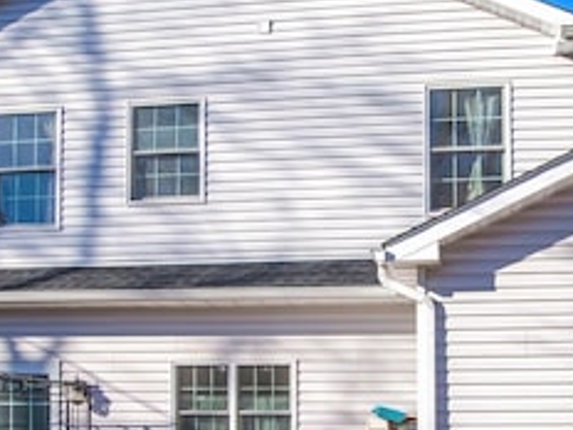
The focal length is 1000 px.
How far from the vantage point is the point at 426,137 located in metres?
12.3

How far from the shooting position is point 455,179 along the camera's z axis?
40.0ft

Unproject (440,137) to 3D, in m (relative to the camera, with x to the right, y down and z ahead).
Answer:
(1.91, -0.96, 12.34)

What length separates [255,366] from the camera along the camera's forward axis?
12.0m

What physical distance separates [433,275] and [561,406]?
160cm

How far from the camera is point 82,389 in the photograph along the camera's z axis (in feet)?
41.1

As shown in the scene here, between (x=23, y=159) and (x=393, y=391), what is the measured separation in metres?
5.89

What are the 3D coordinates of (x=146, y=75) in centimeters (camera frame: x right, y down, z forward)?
(-178, -180, 1335)

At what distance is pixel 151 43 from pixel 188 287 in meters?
3.51

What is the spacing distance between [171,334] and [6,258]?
8.71 ft

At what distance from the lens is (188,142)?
13103 millimetres

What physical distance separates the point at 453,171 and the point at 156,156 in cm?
382

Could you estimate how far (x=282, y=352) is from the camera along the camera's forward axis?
11.9 m

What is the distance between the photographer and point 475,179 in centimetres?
1213

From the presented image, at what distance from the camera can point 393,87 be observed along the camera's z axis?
12501 millimetres

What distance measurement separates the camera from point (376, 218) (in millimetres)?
12268

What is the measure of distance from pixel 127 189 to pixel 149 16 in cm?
230

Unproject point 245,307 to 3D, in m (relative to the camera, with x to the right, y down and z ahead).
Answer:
(-0.47, 1.10, 11.95)
